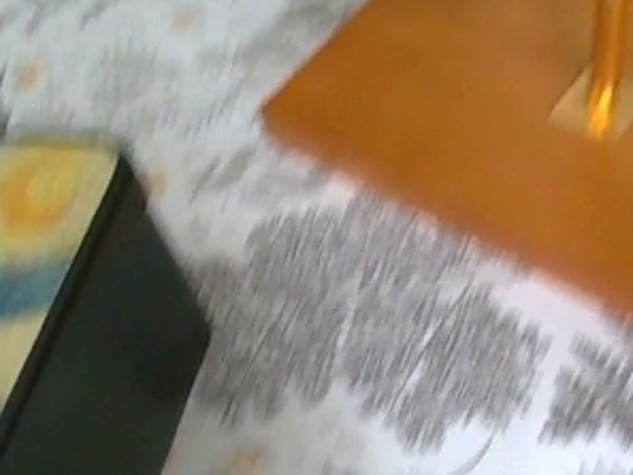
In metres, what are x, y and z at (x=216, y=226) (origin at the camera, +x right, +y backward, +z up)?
(-0.038, -0.315, 0.004)

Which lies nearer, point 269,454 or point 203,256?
point 269,454

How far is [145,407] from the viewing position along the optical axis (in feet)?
0.793

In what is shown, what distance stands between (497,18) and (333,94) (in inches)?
2.66

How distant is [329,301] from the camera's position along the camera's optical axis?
0.285m

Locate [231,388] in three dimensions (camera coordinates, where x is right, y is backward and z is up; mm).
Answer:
(-28, -271, -50)

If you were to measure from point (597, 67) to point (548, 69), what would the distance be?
0.029 metres

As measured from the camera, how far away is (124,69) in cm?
38.2

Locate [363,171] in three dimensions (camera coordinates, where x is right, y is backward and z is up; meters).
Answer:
(0.016, -0.301, 0.023)

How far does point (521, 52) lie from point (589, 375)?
12.3 centimetres

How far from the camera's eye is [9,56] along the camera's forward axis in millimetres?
408

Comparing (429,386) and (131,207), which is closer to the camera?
(131,207)

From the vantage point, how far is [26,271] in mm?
204

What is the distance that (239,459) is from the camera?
255mm

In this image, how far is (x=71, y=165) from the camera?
22.4cm

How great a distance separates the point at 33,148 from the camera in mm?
231

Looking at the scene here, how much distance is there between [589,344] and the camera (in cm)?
25.7

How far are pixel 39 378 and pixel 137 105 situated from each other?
0.658 feet

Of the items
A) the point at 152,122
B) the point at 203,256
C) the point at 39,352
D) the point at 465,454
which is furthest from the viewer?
the point at 152,122

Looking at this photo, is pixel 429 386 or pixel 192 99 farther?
pixel 192 99

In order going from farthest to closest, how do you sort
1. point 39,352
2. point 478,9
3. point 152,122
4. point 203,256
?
point 152,122
point 478,9
point 203,256
point 39,352

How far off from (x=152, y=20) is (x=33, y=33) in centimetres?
6.5

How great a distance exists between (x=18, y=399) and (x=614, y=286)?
17.3 cm
